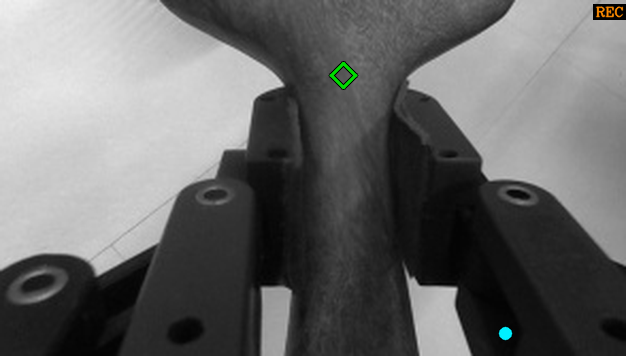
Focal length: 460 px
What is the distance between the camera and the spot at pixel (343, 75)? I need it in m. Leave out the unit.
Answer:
0.098
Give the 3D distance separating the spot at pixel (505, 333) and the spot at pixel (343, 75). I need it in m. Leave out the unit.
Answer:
0.058
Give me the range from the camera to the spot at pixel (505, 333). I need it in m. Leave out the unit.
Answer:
0.074
